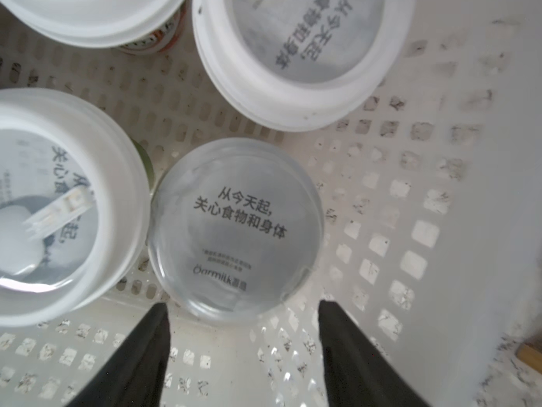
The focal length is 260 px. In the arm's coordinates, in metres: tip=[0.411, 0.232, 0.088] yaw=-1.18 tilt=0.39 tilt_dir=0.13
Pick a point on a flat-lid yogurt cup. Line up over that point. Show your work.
Flat-lid yogurt cup: at (236, 230)
Where the gripper would land: (237, 302)
Offset right in the picture ≈ 0.000 m
Offset up in the picture ≈ 0.027 m
Picture right, in the arm's axes = (cos(yaw), sin(yaw)) = (cos(-1.18), sin(-1.18)) = (0.381, -0.925)
Picture up, in the arm's axes = (-sin(yaw), cos(yaw)) = (0.925, 0.381)
Move = offset right × picture right + offset up × picture up = 0.000 × (0.381, -0.925) + 0.027 × (0.925, 0.381) = (0.025, 0.010) m
Target = tip + move = (0.411, 0.232) + (0.025, 0.010) = (0.436, 0.242) m
Length of the move = √(0.025² + 0.010²) = 0.027 m
Lined up before moving (within 0.02 m)? 0.027 ≥ 0.02, so no
